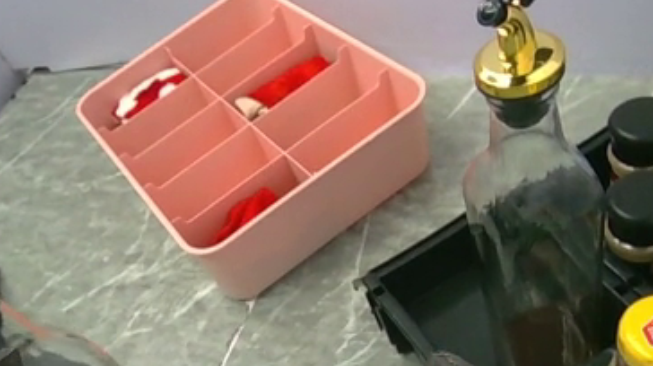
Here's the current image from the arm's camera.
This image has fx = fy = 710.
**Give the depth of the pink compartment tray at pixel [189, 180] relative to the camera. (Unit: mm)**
637 mm

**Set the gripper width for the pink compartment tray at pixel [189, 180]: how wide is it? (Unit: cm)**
23.7 cm

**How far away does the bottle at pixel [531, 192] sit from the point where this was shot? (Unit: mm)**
319 mm

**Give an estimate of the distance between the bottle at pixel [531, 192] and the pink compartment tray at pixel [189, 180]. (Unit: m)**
0.369 m

